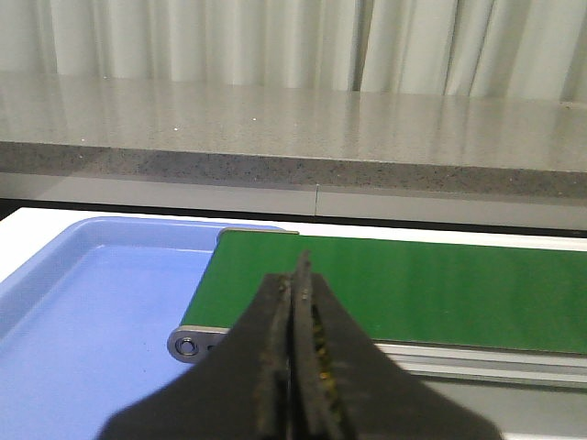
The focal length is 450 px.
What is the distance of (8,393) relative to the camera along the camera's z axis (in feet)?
1.089

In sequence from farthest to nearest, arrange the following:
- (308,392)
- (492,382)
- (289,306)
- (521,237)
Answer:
(521,237) → (492,382) → (289,306) → (308,392)

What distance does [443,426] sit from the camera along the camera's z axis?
57 millimetres

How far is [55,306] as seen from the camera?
0.429 metres

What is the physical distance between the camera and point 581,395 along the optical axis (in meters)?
0.341

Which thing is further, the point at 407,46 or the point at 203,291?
the point at 407,46

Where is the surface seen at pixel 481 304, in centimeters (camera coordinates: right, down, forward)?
(14.4, 8.1, 35.0)

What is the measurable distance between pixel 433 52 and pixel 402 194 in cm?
64.6

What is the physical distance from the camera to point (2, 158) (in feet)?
2.016

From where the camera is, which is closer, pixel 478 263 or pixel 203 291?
pixel 203 291

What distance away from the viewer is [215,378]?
0.225 feet

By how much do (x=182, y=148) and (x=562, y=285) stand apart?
0.461 m

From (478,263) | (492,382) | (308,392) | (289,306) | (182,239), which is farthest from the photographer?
(182,239)

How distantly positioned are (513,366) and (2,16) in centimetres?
130.8

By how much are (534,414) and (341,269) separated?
17.5cm

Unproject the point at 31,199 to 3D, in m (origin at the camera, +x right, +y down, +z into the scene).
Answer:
(-0.372, 0.000, 0.642)

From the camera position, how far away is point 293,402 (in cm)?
8.4

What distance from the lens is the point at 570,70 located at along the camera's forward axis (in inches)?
44.44

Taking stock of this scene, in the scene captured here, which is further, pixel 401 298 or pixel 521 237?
pixel 521 237

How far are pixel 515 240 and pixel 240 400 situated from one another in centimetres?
61.9

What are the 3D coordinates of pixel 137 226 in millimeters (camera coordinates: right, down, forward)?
(-187, 32, 538)

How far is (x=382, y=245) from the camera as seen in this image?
43.2cm

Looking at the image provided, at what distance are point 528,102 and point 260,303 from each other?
1.179 meters
